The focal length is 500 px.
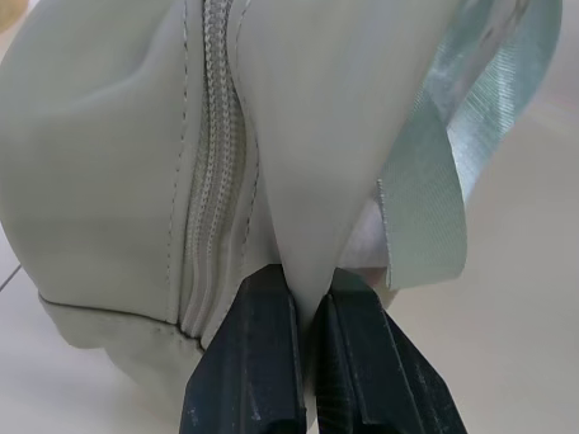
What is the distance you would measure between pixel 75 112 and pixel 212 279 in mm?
46

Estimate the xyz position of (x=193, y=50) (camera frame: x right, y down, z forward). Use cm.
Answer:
(-1.7, -3.0, 9.1)

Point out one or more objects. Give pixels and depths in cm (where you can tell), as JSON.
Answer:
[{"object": "zipper", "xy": [222, 155], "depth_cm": 9.6}, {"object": "teal strap", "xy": [443, 180]}]

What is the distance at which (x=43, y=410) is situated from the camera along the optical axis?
195 mm

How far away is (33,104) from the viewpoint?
10.6 cm

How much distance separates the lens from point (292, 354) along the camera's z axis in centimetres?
6.7

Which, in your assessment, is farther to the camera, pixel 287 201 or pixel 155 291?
pixel 155 291

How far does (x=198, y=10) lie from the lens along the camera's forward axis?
0.297ft

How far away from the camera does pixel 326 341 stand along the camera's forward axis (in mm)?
72

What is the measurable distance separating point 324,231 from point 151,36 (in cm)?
5.9

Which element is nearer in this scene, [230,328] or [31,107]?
[230,328]

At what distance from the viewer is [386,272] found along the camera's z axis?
0.106 meters

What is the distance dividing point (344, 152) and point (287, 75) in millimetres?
16

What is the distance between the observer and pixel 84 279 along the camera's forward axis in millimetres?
120

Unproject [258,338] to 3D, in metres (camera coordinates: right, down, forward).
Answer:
(-0.004, 0.017, 0.069)

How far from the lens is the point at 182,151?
98 millimetres
